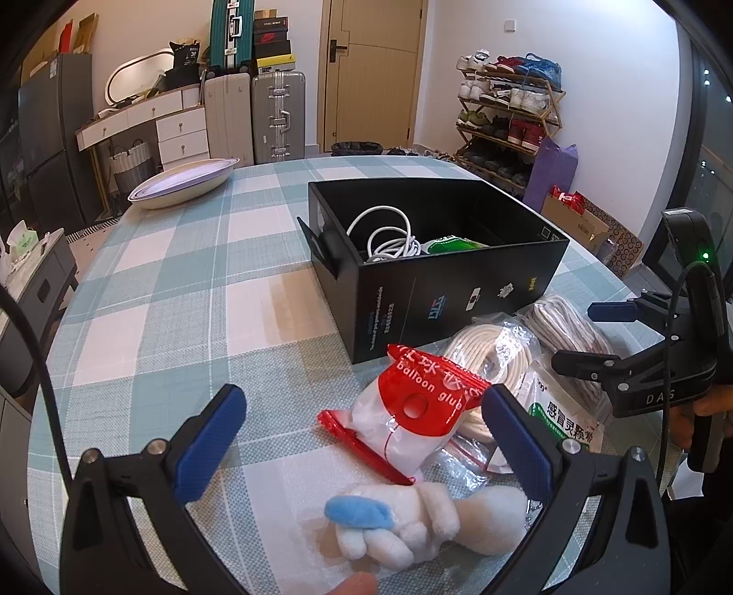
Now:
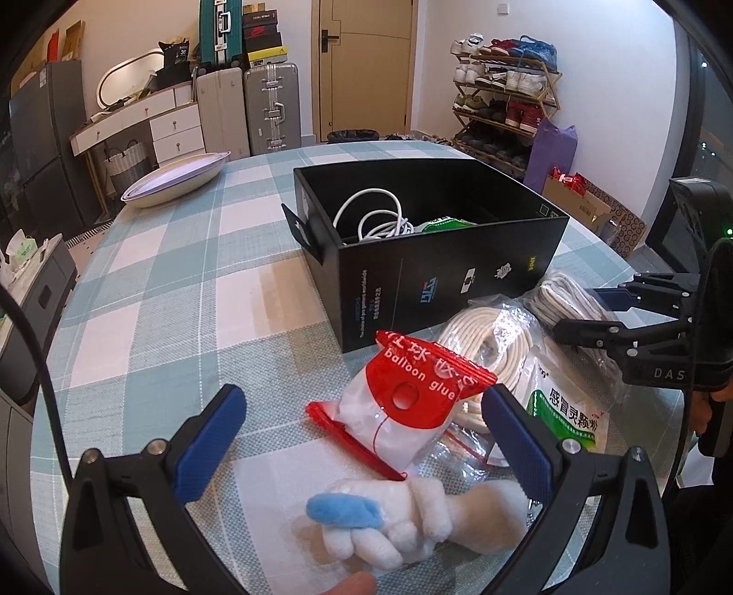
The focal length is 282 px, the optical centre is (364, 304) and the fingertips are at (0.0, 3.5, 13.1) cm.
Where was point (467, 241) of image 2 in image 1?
[474, 263]
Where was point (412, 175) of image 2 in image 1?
[421, 194]
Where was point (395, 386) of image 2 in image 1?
[406, 397]
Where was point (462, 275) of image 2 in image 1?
[468, 294]
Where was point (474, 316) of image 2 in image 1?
[478, 333]
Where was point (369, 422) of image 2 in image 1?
[381, 430]
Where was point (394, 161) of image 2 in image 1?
[404, 180]
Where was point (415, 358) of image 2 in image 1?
[425, 370]
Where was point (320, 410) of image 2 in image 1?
[332, 418]
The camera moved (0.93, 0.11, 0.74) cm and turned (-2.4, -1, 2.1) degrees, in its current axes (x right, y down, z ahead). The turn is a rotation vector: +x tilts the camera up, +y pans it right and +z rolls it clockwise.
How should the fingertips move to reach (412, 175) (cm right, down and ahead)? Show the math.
In image 1: (421, 194)
Lens distortion: too large to triangulate
Depth by eye ≈ 22.4 cm
Right of the camera ≈ 4.2 cm
Down from the camera ≈ -11.1 cm
From the fingertips = (right, down, depth) - fingertips = (4.2, -11.1, 22.4) - (0.0, 3.5, 13.1) = (4.2, -14.6, 9.3) cm
Between the fingers? no
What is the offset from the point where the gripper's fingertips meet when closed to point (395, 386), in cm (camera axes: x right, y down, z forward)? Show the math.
In image 1: (406, 397)
Lens distortion: small
Without the rotation = (406, 397) rotated by (2.4, 1, -2.1) degrees = (414, 383)
Disparity in x = 414 - 395 = 19 px
Pixels from centre = 414 - 364 = 50 px
Depth = (focal length · move right - pixels from centre · move ahead) / disparity = (282 · 0.93 - 50 · 0.74) / 19 = (262.26 - 37) / 19 = 225.26 / 19 = 11.9 cm
Right of the camera ≈ 1.3 cm
Down from the camera ≈ 3.6 cm
From the fingertips = (right, down, depth) - fingertips = (1.3, 3.6, 11.9) - (0.0, 3.5, 13.1) = (1.3, 0.1, -1.2) cm
Between the fingers? yes
